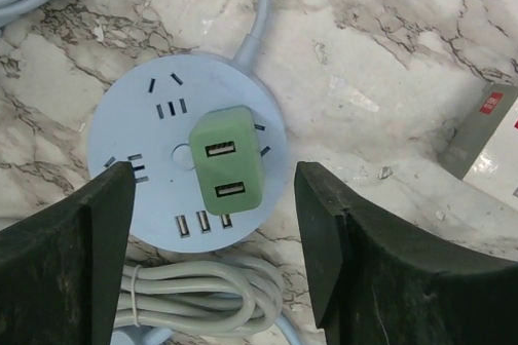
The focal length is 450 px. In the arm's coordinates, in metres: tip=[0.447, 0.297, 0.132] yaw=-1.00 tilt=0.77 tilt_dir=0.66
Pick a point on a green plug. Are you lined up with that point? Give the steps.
Green plug: at (225, 148)
Where the gripper would land if it went straight down: (226, 148)
Gap right in the picture ≈ -0.001 m
Gap up in the picture ≈ -0.001 m
Picture right, in the arm's axes = (cos(yaw), sin(yaw)) = (cos(-1.00), sin(-1.00)) = (0.540, -0.841)
Picture up, in the arm's axes = (-sin(yaw), cos(yaw)) = (0.841, 0.540)
Move = gap right × picture right + gap up × picture up = -0.001 × (0.540, -0.841) + (-0.001) × (0.841, 0.540) = (-0.001, 0.000) m
New position = tip + move = (0.447, 0.297) + (-0.001, 0.000) = (0.446, 0.297) m
Length of the move = √((-0.001)² + 0.000²) = 0.001 m
Lined up (within 0.02 m)? 0.001 < 0.02, so yes
